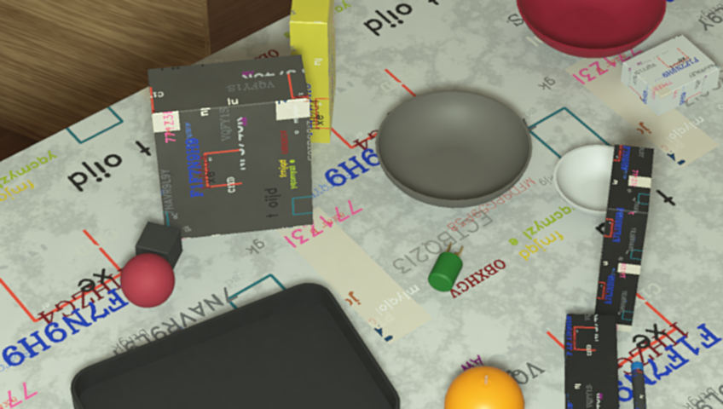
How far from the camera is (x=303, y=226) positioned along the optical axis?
213.8cm

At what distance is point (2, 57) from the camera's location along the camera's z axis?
3190 mm

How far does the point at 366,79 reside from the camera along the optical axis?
2.288 meters

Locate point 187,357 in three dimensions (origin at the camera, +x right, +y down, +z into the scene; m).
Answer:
(-0.171, 0.150, 2.018)

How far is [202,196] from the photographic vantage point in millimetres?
2084

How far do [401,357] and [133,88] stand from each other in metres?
1.177

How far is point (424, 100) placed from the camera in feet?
7.265

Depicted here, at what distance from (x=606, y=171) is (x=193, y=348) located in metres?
0.486

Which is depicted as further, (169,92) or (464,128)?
(464,128)

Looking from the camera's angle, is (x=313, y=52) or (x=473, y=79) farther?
(x=473, y=79)

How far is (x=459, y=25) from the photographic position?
2348 millimetres

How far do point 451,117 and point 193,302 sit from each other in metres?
0.364

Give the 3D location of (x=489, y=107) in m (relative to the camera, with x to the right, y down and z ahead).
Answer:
(0.138, -0.104, 2.212)

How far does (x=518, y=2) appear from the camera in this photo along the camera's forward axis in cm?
230.4

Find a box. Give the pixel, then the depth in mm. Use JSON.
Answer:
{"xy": [316, 60], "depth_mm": 2130}

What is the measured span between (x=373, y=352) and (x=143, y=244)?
26.0 centimetres

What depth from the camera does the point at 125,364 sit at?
1.997 meters

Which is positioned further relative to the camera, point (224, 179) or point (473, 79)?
point (473, 79)
